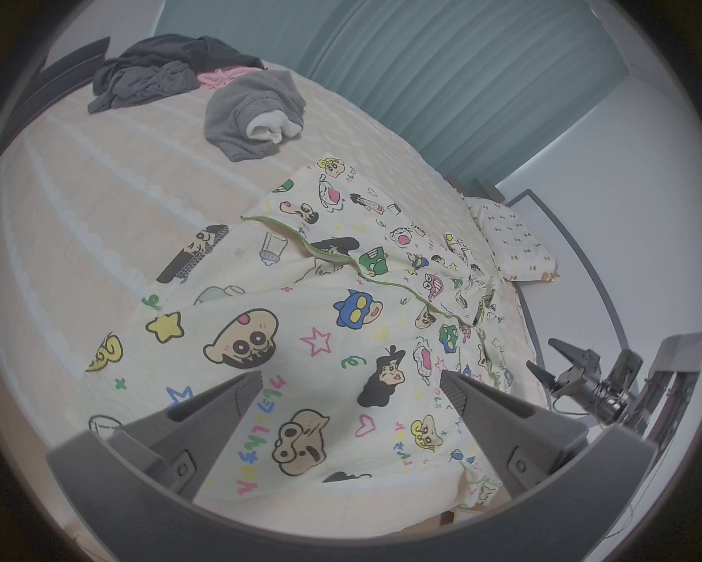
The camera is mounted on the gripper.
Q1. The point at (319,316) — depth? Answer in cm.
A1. 15.5 centimetres

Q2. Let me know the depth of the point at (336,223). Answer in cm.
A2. 23.7 centimetres

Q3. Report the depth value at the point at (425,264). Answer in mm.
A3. 289 millimetres

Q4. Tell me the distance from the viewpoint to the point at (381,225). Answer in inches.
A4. 11.2 inches

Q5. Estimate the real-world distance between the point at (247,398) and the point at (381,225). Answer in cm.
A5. 27.0 centimetres

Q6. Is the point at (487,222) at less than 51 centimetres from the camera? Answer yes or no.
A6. no

